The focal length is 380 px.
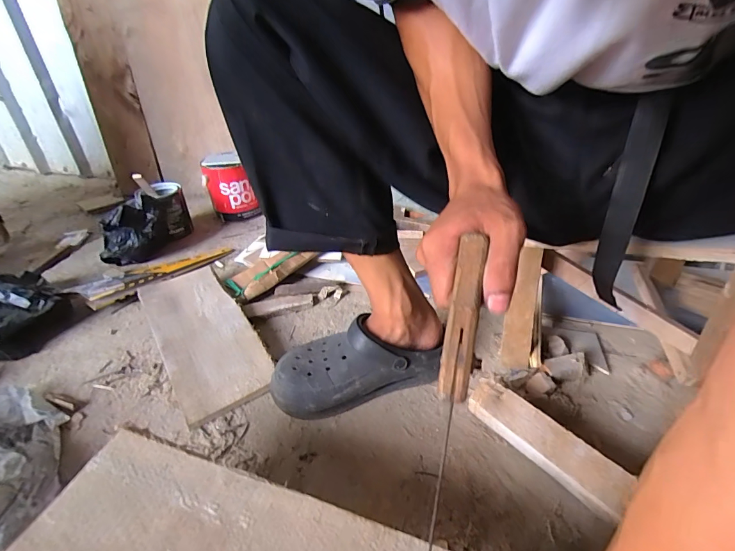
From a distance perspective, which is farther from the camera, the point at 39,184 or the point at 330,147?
the point at 39,184

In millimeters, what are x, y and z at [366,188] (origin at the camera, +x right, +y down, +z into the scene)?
(-1, -101, 436)

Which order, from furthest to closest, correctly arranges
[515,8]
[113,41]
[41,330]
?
[113,41] → [41,330] → [515,8]

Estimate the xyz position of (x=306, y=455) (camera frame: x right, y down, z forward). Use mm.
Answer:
(-78, 231, 483)

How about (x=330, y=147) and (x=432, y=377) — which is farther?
(x=432, y=377)

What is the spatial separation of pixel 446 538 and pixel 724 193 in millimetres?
423

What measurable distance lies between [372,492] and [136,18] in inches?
52.13

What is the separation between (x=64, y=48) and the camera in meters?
1.646

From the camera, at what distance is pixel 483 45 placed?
1.067 feet

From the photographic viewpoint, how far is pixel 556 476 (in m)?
0.428

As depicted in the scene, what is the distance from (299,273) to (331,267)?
0.239 feet

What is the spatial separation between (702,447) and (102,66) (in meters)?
1.582

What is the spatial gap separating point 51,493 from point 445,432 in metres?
0.482

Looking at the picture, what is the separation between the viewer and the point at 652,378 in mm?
556

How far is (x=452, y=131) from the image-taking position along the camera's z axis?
13.21 inches

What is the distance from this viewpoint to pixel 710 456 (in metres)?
0.155

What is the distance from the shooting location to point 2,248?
105.3 centimetres

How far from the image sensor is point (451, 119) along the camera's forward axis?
1.117 ft

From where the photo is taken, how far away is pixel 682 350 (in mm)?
531

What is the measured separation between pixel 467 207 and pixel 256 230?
0.842 metres

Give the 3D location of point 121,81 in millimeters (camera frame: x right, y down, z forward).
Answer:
(-775, -613, 1187)

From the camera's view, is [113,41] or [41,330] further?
[113,41]

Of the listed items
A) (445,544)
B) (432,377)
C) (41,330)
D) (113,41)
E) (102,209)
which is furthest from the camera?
(102,209)
